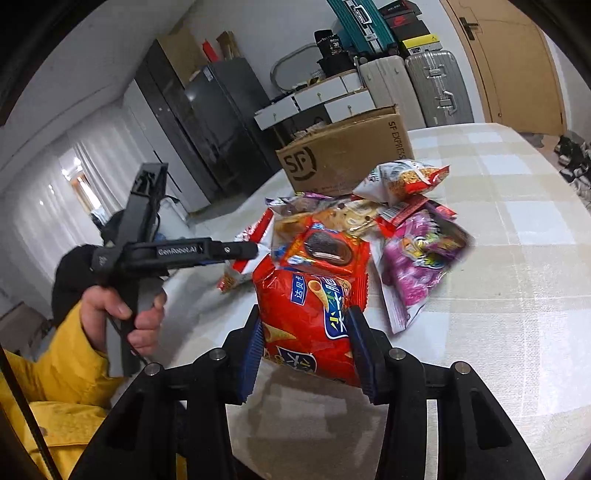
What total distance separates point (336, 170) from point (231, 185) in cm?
251.6

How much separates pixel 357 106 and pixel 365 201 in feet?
4.939

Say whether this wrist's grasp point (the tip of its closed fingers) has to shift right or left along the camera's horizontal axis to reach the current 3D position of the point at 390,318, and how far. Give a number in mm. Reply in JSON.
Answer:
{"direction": "right", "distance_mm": 60}

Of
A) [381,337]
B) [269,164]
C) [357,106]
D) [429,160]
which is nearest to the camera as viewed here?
[381,337]

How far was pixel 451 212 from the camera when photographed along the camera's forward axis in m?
0.195

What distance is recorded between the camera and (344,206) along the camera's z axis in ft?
0.935

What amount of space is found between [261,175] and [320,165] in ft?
6.720

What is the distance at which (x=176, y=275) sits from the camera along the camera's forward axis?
1.418ft

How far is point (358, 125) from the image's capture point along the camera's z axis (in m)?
0.256

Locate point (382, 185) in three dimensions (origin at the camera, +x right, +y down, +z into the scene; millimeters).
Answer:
(83, -76, 230)

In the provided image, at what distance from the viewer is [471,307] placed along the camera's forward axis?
132 mm

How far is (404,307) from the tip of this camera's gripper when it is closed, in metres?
0.071

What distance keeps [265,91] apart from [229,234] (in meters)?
2.296

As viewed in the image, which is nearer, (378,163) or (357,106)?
(378,163)

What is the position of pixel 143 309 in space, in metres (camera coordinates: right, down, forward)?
(-0.164, 0.055, 0.182)

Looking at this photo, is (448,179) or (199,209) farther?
(199,209)

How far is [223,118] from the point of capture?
1852mm

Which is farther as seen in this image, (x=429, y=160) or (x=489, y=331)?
(x=429, y=160)

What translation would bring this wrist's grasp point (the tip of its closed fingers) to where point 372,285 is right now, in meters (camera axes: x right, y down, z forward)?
(0.058, -0.010, 0.063)

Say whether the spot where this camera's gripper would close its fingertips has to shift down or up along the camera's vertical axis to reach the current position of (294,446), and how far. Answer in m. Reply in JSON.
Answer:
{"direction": "down", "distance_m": 0.093}

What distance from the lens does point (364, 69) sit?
3.638 feet

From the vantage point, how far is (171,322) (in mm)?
304

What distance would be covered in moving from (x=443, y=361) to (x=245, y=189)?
2.606 m

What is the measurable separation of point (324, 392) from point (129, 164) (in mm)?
3914

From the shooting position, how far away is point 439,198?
0.782ft

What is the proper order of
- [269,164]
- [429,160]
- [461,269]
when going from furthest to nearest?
[269,164] > [429,160] > [461,269]

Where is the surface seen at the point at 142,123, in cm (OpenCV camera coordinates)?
(-246.8, -200.3, 231.7)
